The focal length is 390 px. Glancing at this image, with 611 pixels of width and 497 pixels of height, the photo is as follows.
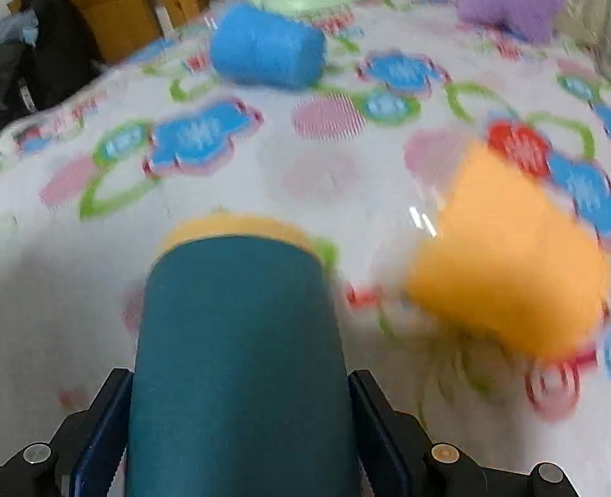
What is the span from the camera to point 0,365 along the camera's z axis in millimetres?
157

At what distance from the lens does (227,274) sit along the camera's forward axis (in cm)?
11.1

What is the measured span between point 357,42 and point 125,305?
1.055 ft

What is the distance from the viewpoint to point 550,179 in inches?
8.08

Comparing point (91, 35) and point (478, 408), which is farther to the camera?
point (91, 35)

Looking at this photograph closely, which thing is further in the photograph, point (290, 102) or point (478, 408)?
point (290, 102)

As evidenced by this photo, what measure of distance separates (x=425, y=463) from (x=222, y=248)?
0.273 feet

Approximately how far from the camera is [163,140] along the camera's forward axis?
0.871 ft

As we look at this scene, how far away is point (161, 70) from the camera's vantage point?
1.169 ft

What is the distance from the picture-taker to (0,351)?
163 mm

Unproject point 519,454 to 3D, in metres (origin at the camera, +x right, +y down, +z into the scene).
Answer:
(0.087, 0.076, 0.117)

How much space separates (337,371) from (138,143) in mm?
240

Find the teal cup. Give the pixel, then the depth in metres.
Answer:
(238, 395), 0.088 metres

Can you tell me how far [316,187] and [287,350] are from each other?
0.129 metres

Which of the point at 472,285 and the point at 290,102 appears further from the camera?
the point at 290,102

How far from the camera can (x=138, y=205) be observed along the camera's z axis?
0.729 ft

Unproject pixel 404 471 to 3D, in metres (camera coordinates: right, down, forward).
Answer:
(0.023, 0.046, 0.071)

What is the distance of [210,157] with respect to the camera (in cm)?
24.3
